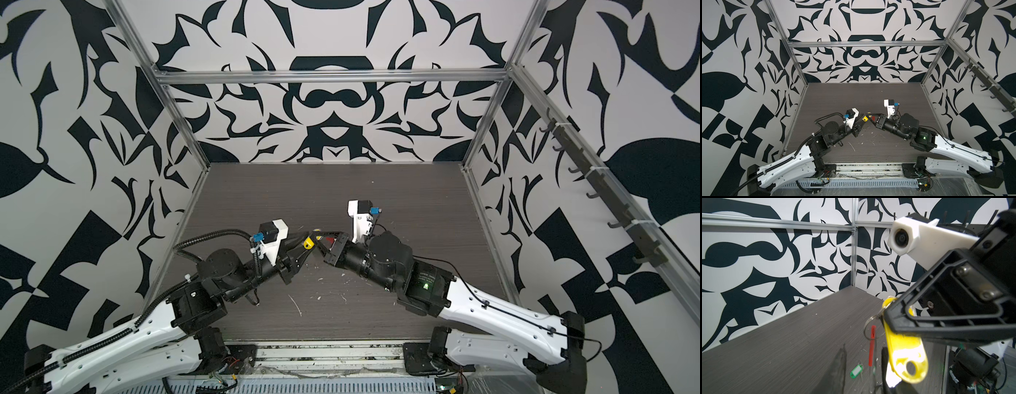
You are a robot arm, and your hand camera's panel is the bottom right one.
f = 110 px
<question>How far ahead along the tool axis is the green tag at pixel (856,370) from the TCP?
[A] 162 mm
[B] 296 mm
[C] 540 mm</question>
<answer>[A] 162 mm</answer>
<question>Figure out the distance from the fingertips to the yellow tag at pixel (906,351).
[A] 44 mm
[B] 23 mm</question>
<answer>[A] 44 mm</answer>
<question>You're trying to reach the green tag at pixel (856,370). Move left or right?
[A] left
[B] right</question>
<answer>[A] left</answer>
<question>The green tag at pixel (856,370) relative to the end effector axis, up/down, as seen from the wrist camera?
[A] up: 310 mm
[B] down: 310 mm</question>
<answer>[B] down: 310 mm</answer>
